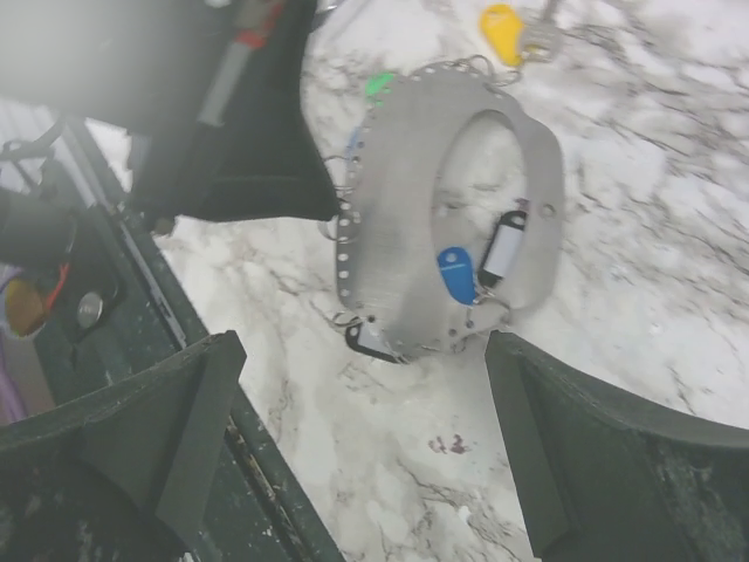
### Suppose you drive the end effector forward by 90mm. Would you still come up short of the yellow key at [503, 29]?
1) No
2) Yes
2

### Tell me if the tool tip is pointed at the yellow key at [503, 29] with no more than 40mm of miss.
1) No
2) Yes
1

